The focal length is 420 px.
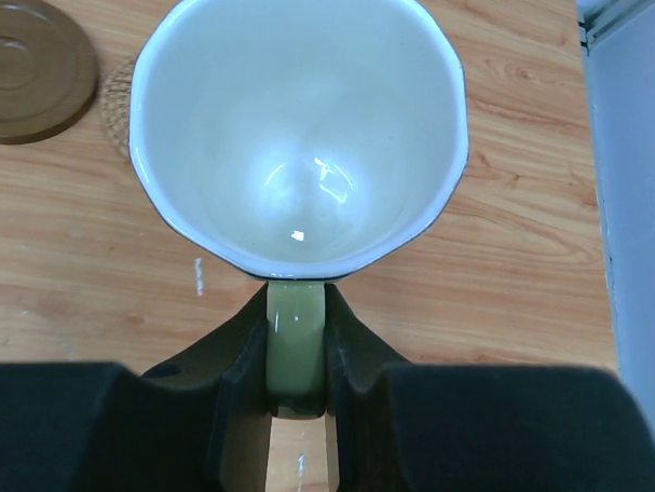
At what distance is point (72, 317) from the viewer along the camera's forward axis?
255mm

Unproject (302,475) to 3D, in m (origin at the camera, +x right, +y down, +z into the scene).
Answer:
(-0.016, 0.151, 0.277)

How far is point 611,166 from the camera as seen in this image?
1.546 ft

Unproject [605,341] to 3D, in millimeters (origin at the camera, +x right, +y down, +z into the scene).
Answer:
(256, 88, 390)

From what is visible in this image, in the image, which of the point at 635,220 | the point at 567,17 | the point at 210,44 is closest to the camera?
the point at 210,44

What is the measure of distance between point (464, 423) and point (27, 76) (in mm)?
344

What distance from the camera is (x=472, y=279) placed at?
1.172 feet

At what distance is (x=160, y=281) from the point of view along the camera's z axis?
27.7 centimetres

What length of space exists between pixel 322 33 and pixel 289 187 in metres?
0.048

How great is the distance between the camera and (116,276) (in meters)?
0.268

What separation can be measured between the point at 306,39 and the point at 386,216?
0.056 metres

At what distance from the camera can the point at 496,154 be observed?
15.76 inches

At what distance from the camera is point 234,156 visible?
13.3 centimetres

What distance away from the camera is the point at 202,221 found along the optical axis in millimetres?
102

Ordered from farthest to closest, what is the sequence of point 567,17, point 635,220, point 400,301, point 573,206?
point 567,17, point 635,220, point 573,206, point 400,301

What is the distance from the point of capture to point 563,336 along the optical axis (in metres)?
0.375

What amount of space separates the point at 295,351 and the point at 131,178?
0.764ft

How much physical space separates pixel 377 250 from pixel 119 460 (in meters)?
0.066

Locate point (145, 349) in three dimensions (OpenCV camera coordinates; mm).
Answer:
(-116, 65, 264)

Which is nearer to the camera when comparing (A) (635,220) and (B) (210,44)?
(B) (210,44)

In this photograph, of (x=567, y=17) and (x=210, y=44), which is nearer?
(x=210, y=44)

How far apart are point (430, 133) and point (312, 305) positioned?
0.055m

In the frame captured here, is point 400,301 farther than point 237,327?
Yes
